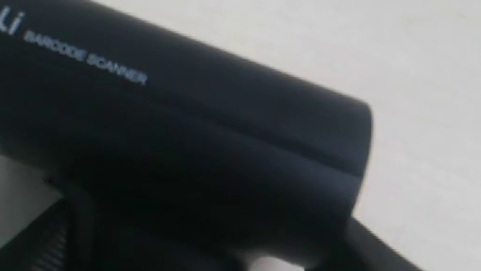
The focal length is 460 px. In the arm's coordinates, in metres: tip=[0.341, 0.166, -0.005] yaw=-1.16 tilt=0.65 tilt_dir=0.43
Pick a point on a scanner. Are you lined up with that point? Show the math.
Scanner: pixel (129, 123)
Going straight down, the gripper lands at: (191, 227)
Error right in the image ~ -0.013 m
Error up in the image ~ 0.018 m
Image right, in the arm's axes = (cos(yaw), sin(yaw)) = (cos(-1.16), sin(-1.16)) = (0.399, -0.917)
Image up, in the arm's axes = (-sin(yaw), cos(yaw)) = (0.917, 0.399)
Move = error right * image right + error up * image up = -0.013 * (0.399, -0.917) + 0.018 * (0.917, 0.399) = (0.011, 0.019) m
Target = tip + move = (0.341, 0.166) + (0.011, 0.019) = (0.352, 0.185) m
Distance to move = sqrt(0.011**2 + 0.019**2) = 0.022 m
Lined up (within 0.02 m)? 0.022 >= 0.02, so no
